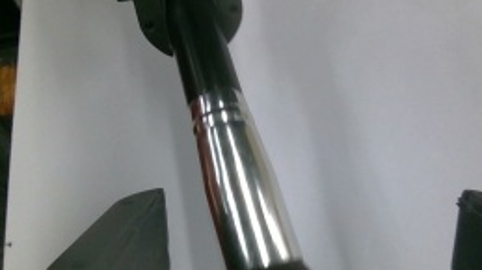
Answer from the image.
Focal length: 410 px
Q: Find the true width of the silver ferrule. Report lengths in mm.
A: 18 mm
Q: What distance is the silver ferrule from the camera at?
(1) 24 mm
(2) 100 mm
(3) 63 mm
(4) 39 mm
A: 2
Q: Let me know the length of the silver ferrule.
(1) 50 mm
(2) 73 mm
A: 1
